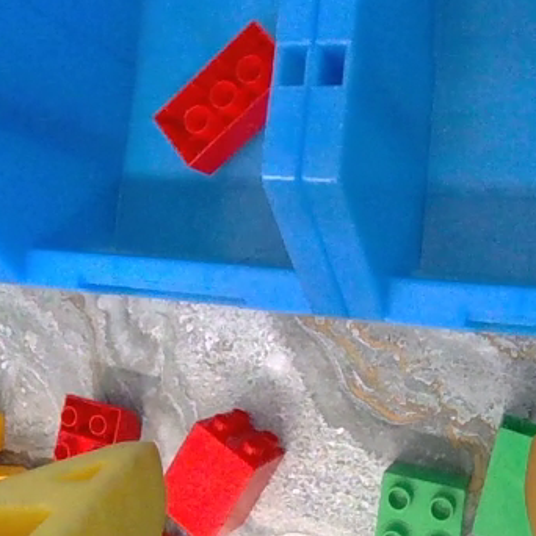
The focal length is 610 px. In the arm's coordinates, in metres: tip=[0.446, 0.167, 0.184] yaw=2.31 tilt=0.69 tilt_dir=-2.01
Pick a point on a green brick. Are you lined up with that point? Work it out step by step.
Green brick: pixel (422, 508)
Where the gripper would land if lowered vertically: (465, 396)
Gap right in the image ~ -0.016 m
Gap up in the image ~ -0.040 m
Image right, in the arm's axes = (cos(yaw), sin(yaw)) = (cos(2.31), sin(2.31)) = (-0.674, 0.739)
Image up, in the arm's axes = (-sin(yaw), cos(yaw)) = (-0.739, -0.674)
Move = gap right * image right + gap up * image up = -0.016 * (-0.674, 0.739) + (-0.040) * (-0.739, -0.674) = (0.040, 0.015) m
Target = tip + move = (0.446, 0.167) + (0.040, 0.015) = (0.486, 0.182) m
Length of the move = sqrt(0.040**2 + 0.015**2) = 0.043 m
Lined up (within 0.02 m)? 0.043 >= 0.02, so no
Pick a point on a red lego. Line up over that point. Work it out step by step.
Red lego: pixel (228, 461)
Where the gripper would land if lowered vertically: (465, 396)
Gap right in the image ~ -0.089 m
Gap up in the image ~ -0.023 m
Image right, in the arm's axes = (cos(yaw), sin(yaw)) = (cos(2.31), sin(2.31)) = (-0.674, 0.739)
Image up, in the arm's axes = (-sin(yaw), cos(yaw)) = (-0.739, -0.674)
Move = gap right * image right + gap up * image up = -0.089 * (-0.674, 0.739) + (-0.023) * (-0.739, -0.674) = (0.077, -0.050) m
Target = tip + move = (0.446, 0.167) + (0.077, -0.050) = (0.523, 0.117) m
Length of the move = sqrt(0.077**2 + (-0.050)**2) = 0.092 m
Lined up before moving (within 0.02 m)? 0.092 >= 0.02, so no
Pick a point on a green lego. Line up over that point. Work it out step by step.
Green lego: pixel (502, 528)
Where the gripper would land if lowered vertically: (465, 396)
Gap right in the image ~ 0.014 m
Gap up in the image ~ -0.041 m
Image right, in the arm's axes = (cos(yaw), sin(yaw)) = (cos(2.31), sin(2.31)) = (-0.674, 0.739)
Image up, in the arm's axes = (-sin(yaw), cos(yaw)) = (-0.739, -0.674)
Move = gap right * image right + gap up * image up = 0.014 * (-0.674, 0.739) + (-0.041) * (-0.739, -0.674) = (0.021, 0.038) m
Target = tip + move = (0.446, 0.167) + (0.021, 0.038) = (0.467, 0.205) m
Length of the move = sqrt(0.021**2 + 0.038**2) = 0.043 m
Lined up before moving (within 0.02 m)? 0.043 >= 0.02, so no
